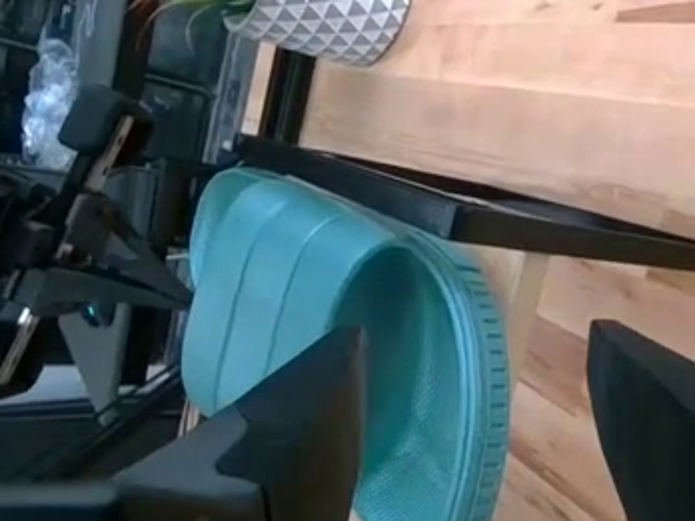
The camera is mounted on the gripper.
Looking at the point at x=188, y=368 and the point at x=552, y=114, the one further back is the point at x=552, y=114.
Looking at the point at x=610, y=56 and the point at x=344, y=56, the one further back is the point at x=344, y=56.
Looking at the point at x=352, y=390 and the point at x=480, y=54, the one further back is the point at x=480, y=54.
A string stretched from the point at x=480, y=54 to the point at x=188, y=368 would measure 328 mm.
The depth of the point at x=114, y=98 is 387 mm.
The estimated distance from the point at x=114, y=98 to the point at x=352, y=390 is 344 mm.
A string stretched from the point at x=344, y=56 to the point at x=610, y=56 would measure 285 mm.
